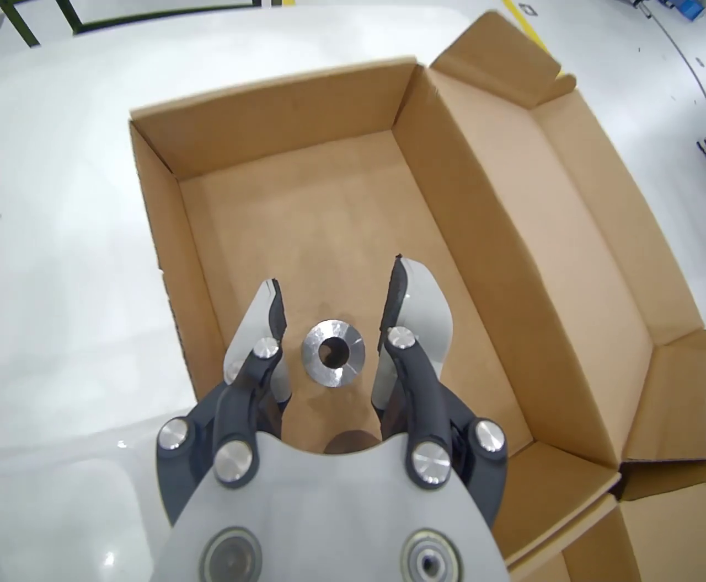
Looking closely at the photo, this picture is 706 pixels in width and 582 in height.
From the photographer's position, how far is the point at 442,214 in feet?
0.753

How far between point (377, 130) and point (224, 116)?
5.52 inches

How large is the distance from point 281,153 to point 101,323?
197 mm

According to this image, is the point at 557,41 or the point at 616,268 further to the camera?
the point at 557,41

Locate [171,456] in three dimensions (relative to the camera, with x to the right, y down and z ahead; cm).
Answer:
(-4.3, 4.4, 6.3)

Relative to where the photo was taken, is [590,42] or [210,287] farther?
[590,42]

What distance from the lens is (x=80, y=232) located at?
0.672ft

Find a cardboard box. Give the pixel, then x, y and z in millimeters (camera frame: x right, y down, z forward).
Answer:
(287, 106), at (-42, -129, 193)

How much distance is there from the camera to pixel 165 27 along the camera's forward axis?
0.268 meters

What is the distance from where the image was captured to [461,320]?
21.9 cm

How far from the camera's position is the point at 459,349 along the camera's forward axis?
21.3 cm

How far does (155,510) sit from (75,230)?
22.0 centimetres

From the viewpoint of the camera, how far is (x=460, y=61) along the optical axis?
20.4 cm

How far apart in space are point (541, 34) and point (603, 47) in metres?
0.562

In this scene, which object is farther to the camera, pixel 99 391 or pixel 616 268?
pixel 616 268

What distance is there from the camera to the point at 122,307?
0.195 meters

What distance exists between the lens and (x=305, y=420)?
0.188 meters

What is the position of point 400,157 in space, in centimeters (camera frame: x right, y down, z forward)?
(5.5, -11.7, 25.0)

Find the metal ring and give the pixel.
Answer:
(333, 353)
